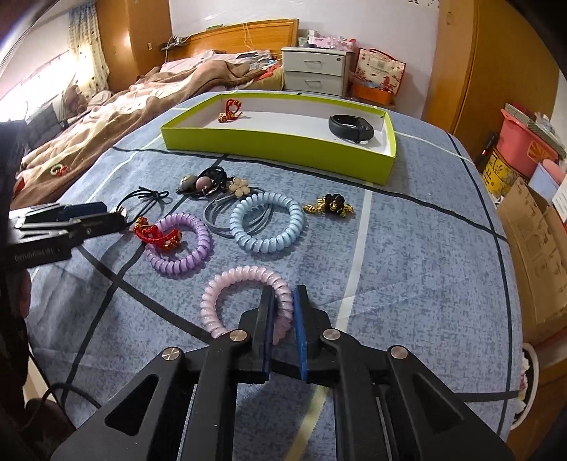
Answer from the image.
> 0.024 m of clearance, enough for the pale blue coil at (x=251, y=244)? Format: JSON
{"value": false}
> Tell me the distance between the camera and the pale blue coil at (x=251, y=244). (Unit: m) Format: JSON
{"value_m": 0.142}
